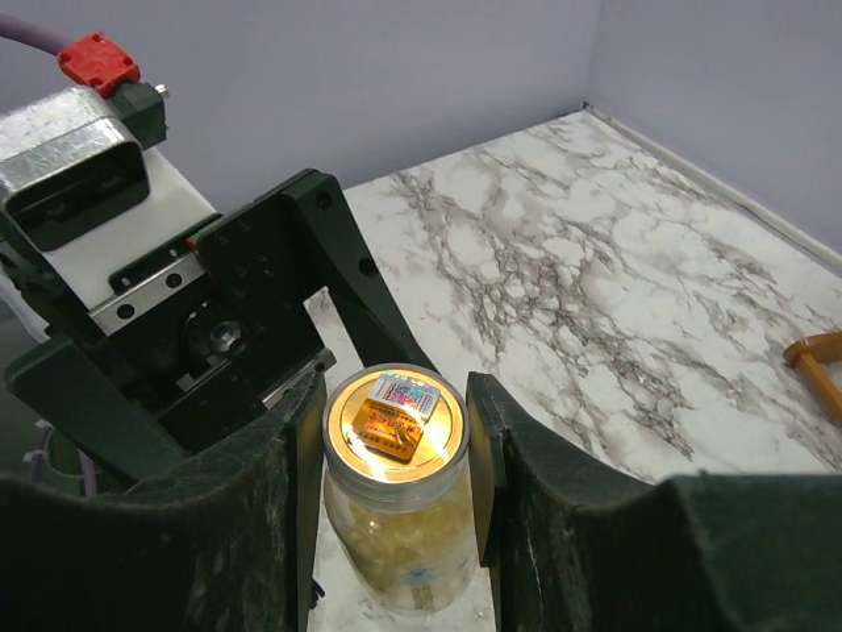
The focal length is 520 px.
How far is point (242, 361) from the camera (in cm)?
20.8
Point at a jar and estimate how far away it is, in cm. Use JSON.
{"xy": [399, 512], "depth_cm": 13.5}
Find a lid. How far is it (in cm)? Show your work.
Location: (372, 474)
Endpoints: (324, 445), (466, 425)
Span in the image = √((466 - 324)² + (445 - 425)²) = 143 px
Actual span ≈ 3.7 cm
Depth = focal length · actual span / span in the image = 520 · 3.7 / 143 = 13.5 cm
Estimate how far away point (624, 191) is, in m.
0.725
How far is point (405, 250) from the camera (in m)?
0.662
